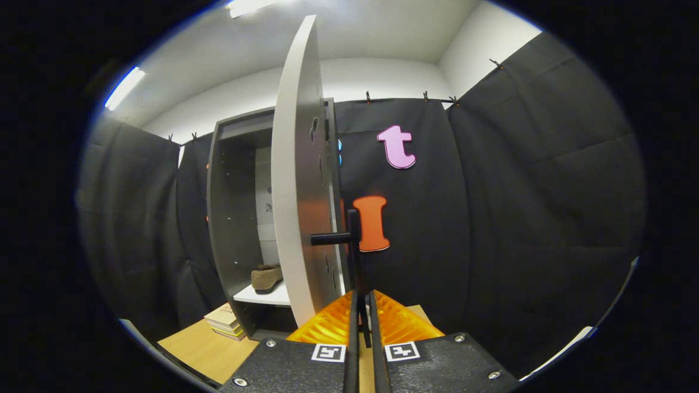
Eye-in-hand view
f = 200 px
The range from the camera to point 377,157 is 37.7 inches.
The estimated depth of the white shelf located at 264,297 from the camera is 18.0 inches.
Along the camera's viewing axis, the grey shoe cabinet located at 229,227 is 21.1 inches out.
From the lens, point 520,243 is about 23.6 inches away.
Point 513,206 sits 25.7 inches from the camera.
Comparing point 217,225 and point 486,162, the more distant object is point 486,162.
